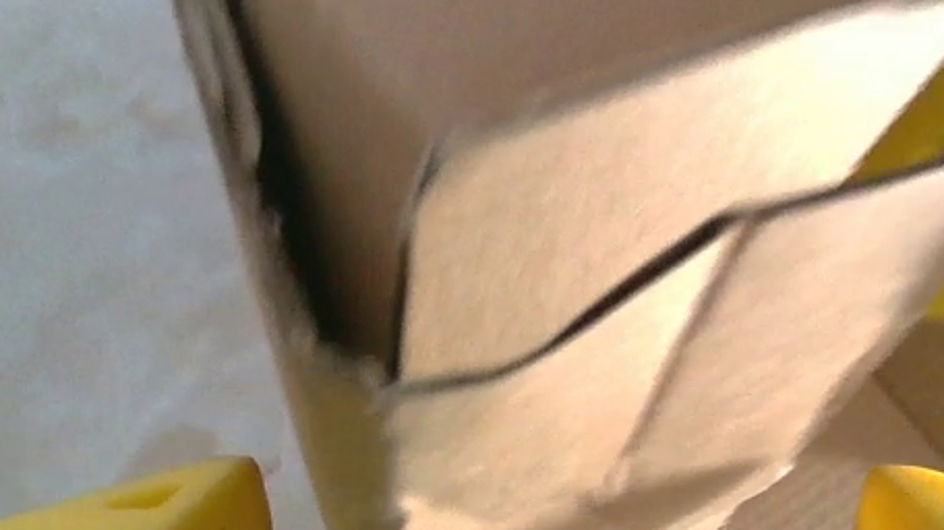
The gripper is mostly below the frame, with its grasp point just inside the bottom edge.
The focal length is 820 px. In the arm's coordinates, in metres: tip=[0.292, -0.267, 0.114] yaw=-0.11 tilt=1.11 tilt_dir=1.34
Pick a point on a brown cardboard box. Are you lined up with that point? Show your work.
Brown cardboard box: at (549, 71)
Spot straight below the gripper: (562, 505)
Error right in the picture ≈ -0.016 m
Error up in the picture ≈ 0.005 m
Picture right, in the arm's axes = (cos(yaw), sin(yaw)) = (cos(-0.11), sin(-0.11)) = (0.994, -0.110)
Picture up, in the arm's axes = (-sin(yaw), cos(yaw)) = (0.110, 0.994)
Move = error right × picture right + error up × picture up = -0.016 × (0.994, -0.110) + 0.005 × (0.110, 0.994) = (-0.015, 0.007) m
Goal = tip + move = (0.292, -0.267) + (-0.015, 0.007) = (0.277, -0.260) m
Length of the move = √((-0.015)² + 0.007²) = 0.017 m
Lined up (within 0.02 m)? 0.017 < 0.02, so yes
